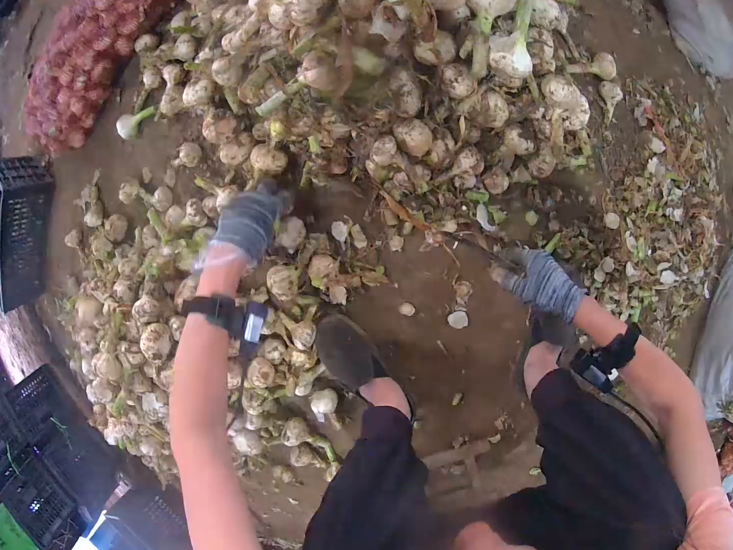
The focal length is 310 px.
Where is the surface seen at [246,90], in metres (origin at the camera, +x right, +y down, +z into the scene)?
(-0.150, -0.225, 0.308)

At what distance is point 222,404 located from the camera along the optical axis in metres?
0.27

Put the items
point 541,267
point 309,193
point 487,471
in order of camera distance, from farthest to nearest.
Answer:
point 487,471 > point 309,193 > point 541,267

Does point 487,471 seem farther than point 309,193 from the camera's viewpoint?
Yes

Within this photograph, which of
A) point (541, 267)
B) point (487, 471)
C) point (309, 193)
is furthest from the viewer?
point (487, 471)

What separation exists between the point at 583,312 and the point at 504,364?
240mm

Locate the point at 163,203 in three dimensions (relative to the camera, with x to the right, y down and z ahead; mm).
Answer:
(-393, -138, 490)

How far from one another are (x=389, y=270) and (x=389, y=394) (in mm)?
200

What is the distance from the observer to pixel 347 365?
49.2cm

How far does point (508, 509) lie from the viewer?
38.6cm

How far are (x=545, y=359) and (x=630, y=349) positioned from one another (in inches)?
6.27

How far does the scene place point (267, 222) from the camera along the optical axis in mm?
379

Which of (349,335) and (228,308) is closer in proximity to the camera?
(228,308)

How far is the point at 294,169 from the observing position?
0.47 meters

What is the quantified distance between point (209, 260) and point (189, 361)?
0.405ft

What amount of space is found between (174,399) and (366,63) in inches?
15.35

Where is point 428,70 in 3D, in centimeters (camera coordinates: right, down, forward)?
(7.1, -24.8, 30.9)

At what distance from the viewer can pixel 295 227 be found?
474 millimetres

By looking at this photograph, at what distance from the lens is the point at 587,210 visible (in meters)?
0.40

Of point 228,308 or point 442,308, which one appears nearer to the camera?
point 228,308

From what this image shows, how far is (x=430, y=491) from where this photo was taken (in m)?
0.60

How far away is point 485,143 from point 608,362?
13.60 inches

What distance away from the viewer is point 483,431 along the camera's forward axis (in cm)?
55.4
